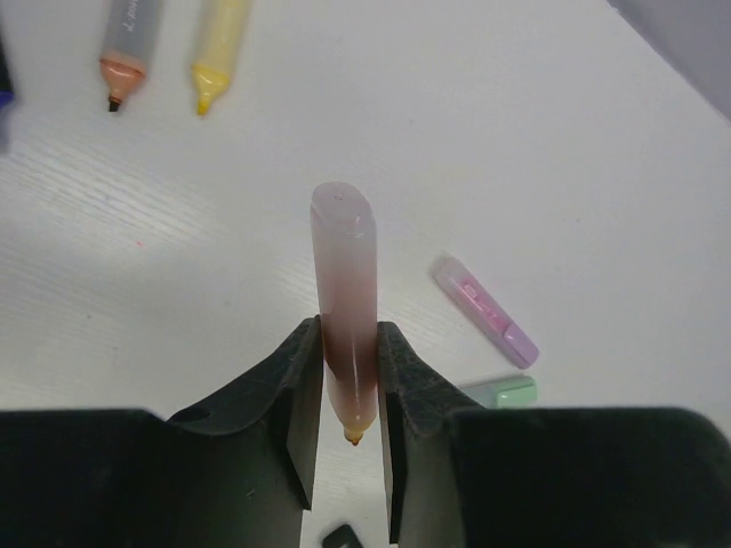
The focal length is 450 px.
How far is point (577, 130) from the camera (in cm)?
39.2
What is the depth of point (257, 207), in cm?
28.8
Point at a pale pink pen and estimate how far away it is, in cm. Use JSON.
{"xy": [450, 273], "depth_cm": 34.1}
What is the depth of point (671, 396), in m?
0.459
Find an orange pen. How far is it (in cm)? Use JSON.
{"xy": [133, 17], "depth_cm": 25.1}
